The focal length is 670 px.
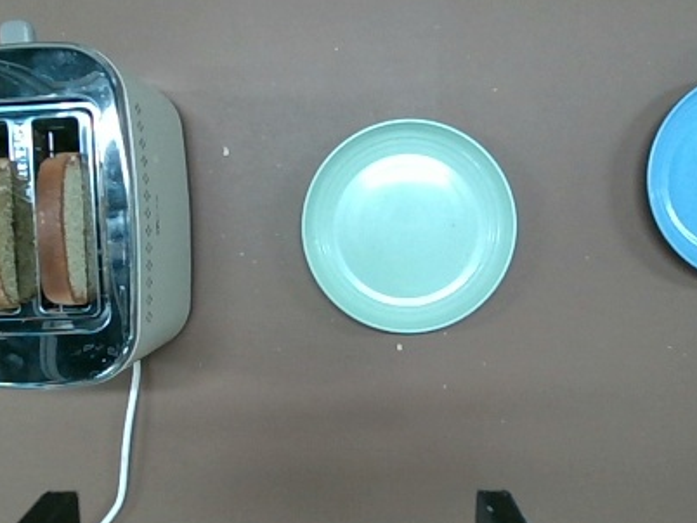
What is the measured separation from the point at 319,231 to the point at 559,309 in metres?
0.241

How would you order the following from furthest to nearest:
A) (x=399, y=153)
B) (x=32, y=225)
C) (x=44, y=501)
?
1. (x=399, y=153)
2. (x=32, y=225)
3. (x=44, y=501)

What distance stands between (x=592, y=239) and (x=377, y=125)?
0.233m

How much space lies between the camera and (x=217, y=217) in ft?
2.130

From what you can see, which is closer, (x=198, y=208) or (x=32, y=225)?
(x=32, y=225)

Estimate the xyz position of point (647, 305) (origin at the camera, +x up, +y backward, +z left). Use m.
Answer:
(-0.042, -0.651, -0.286)

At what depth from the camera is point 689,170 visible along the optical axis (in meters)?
0.632

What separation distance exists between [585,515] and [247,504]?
33.2cm

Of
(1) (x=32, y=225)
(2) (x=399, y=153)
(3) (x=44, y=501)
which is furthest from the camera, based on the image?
(2) (x=399, y=153)

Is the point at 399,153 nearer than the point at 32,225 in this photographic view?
No

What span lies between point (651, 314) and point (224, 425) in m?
0.427

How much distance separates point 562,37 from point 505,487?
43.7 centimetres

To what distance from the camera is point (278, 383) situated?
0.659 m

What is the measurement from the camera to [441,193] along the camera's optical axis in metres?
0.637

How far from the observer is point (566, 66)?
638 millimetres

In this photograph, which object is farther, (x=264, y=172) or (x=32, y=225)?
(x=264, y=172)

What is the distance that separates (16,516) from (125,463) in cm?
13.2

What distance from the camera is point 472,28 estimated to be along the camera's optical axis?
0.637 metres

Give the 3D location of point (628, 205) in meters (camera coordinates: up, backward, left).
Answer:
(0.054, -0.645, -0.266)

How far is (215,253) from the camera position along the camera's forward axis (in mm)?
651

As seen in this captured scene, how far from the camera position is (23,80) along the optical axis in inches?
18.17

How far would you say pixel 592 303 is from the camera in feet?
2.137

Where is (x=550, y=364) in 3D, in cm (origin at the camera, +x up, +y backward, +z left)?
(-9.9, -65.5, -19.4)
